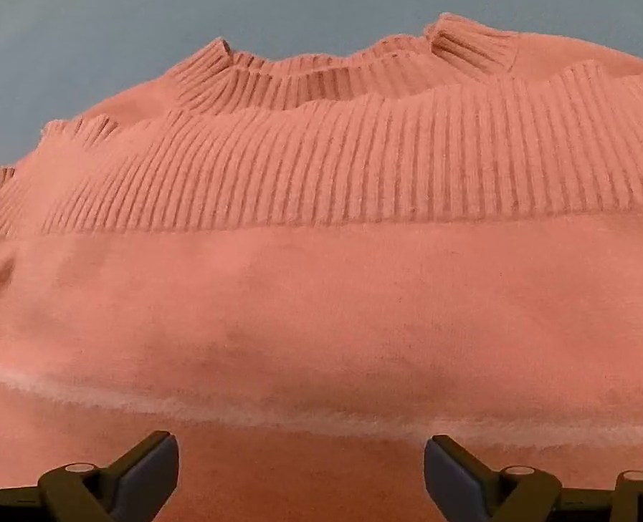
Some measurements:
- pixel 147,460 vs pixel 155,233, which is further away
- Pixel 155,233.
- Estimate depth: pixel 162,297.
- 22.5 cm.
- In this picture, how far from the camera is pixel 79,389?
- 21.5 cm.
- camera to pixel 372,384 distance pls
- 18.1 cm.
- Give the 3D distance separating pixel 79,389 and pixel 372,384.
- 13.0 cm.
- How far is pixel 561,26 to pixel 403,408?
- 22.9 cm.
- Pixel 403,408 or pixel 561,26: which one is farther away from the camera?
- Pixel 561,26.
